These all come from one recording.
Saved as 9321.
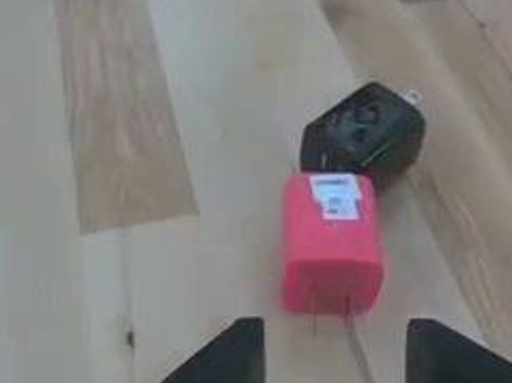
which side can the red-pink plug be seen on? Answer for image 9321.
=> right
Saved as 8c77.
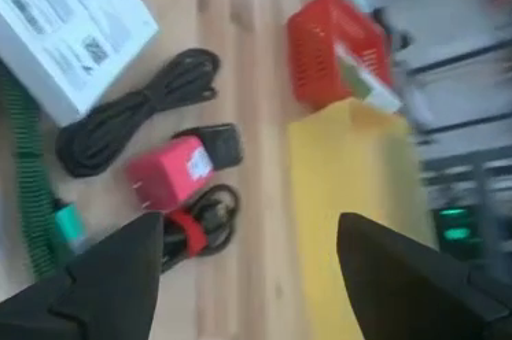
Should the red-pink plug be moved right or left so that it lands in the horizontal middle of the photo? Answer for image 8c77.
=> right
